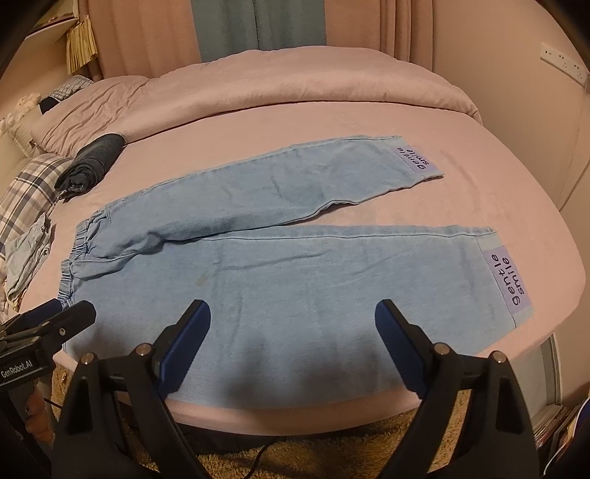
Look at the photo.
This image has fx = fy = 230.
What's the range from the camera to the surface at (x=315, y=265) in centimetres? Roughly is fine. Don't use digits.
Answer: twenty-one centimetres
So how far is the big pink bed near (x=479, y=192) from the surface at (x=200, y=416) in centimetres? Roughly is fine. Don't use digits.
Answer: forty-five centimetres
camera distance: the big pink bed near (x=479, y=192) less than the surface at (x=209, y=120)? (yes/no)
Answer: yes
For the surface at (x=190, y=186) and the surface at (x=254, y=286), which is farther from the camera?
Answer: the surface at (x=190, y=186)
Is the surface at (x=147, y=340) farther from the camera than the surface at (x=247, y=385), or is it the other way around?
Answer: the surface at (x=147, y=340)
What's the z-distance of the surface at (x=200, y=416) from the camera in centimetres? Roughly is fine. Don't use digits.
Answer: thirteen centimetres
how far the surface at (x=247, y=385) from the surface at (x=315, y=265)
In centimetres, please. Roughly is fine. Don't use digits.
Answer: twelve centimetres
